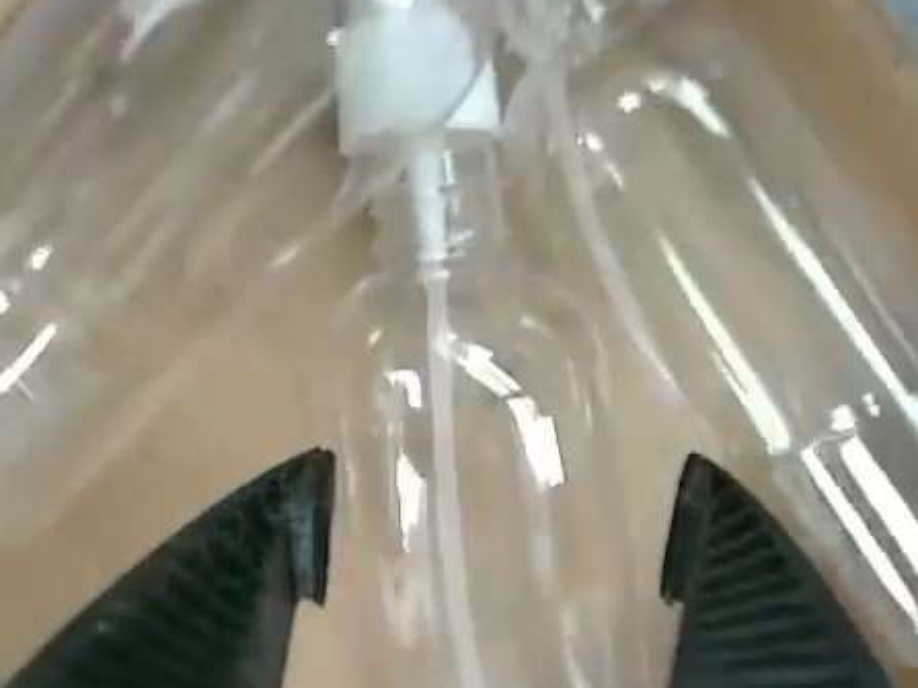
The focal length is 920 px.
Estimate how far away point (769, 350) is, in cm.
15.0
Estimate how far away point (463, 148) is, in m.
0.14
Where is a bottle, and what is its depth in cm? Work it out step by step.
Location: (483, 561)
Opposite edges: (338, 414), (597, 385)
Span in the image = sqrt((597 - 338)**2 + (414 - 385)**2) = 261 px
Actual span ~ 4.4 cm
Depth = focal length * actual span / span in the image = 920 * 4.4 / 261 = 15.5 cm
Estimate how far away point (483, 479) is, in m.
0.15
